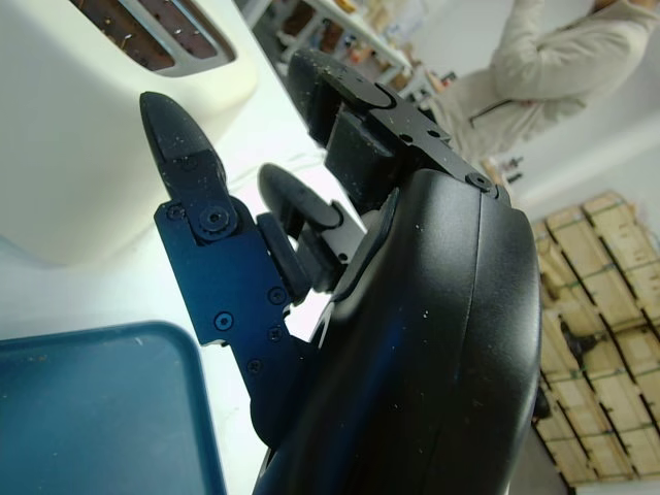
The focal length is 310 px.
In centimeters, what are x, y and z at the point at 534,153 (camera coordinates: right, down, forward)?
(200.7, -82.6, 286.0)

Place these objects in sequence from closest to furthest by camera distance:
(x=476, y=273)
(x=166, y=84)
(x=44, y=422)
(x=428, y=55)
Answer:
1. (x=476, y=273)
2. (x=166, y=84)
3. (x=44, y=422)
4. (x=428, y=55)

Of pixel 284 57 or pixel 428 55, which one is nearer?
pixel 284 57

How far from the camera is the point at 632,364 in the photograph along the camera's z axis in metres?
2.323

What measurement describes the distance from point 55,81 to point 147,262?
0.537ft

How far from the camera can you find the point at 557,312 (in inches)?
105.38

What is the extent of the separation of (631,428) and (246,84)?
3.604m

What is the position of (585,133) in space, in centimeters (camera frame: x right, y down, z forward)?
(233.2, -94.9, 266.6)

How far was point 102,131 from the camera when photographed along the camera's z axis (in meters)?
0.125

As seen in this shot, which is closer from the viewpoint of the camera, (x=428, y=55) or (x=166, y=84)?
(x=166, y=84)

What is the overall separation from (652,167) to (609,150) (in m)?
0.328

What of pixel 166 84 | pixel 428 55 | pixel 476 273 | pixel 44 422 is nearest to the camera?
pixel 476 273

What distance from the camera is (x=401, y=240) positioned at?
0.208 ft

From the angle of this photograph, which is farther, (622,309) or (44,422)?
(622,309)

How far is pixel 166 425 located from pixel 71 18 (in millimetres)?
229

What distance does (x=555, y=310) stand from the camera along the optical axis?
2.682m

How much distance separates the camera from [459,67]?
3.023 metres

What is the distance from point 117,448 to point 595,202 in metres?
3.382

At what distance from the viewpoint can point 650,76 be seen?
239.2cm

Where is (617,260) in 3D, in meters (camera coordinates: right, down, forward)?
(2.373, 0.146, 2.415)

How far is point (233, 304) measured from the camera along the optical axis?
0.071 metres

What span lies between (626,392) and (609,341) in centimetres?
39.5

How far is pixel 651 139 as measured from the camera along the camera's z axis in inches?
94.95
